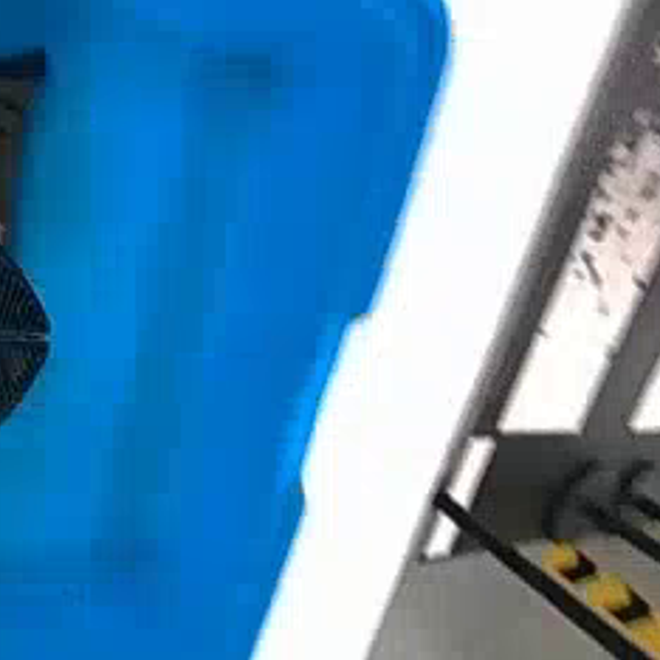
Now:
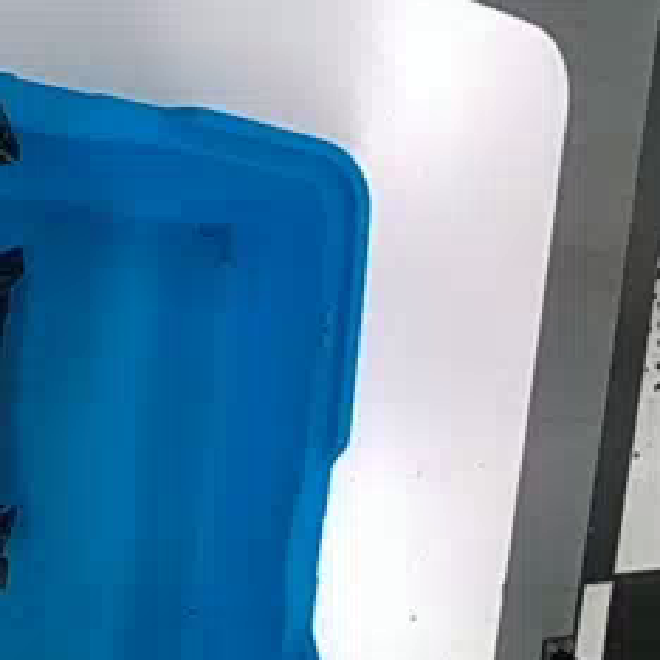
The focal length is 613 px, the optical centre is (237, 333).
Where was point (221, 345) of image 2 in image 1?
[245, 184]
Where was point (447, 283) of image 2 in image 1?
[470, 150]
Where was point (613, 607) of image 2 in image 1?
[490, 459]
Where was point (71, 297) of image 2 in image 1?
[97, 107]
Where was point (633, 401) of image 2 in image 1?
[547, 283]
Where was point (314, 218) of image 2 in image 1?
[386, 59]
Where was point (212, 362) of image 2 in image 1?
[234, 201]
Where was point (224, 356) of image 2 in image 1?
[247, 196]
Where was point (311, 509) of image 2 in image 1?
[326, 361]
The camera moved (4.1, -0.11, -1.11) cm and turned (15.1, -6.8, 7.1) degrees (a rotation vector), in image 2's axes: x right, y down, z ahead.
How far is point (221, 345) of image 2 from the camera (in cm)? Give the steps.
Same point in image 1: (245, 184)
Lens distortion: small
Without the rotation = (245, 184) rotated by (-15.1, 6.8, -7.1) degrees = (309, 343)
Disparity in x = 309 - 221 = 88 px
Pixels from centre = 309 - 237 = 72 px
Depth = (focal length · move right - pixels from centre · move ahead) / disparity = (613 · 4.1 - 72 · (-1.11)) / 88 = (2513.3 - (-79.92)) / 88 = 2593.22 / 88 = 29.5 cm
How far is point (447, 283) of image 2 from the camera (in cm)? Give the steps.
Same point in image 1: (470, 150)
Lens distortion: small
Without the rotation = (470, 150) rotated by (-15.1, 6.8, -7.1) degrees = (529, 280)
Disparity in x = 529 - 447 = 82 px
Pixels from centre = 529 - 237 = 292 px
Depth = (focal length · move right - pixels from centre · move ahead) / disparity = (613 · 4.1 - 292 · (-1.11)) / 82 = (2513.3 - (-324.12)) / 82 = 2837.42 / 82 = 34.6 cm
